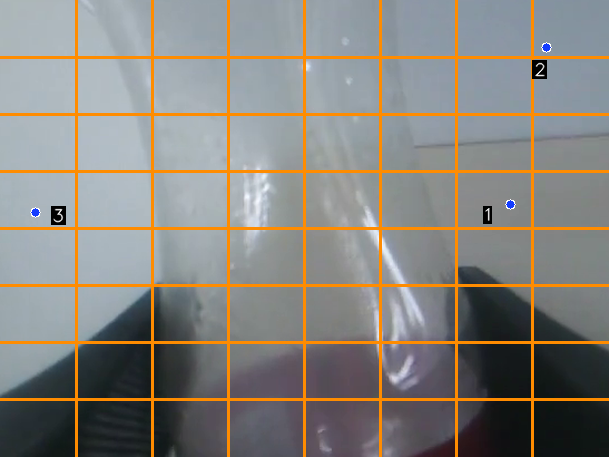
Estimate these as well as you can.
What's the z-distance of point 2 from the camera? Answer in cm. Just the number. 41.3
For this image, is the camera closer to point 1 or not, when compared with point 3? yes
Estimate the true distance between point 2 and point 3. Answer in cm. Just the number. 59.6
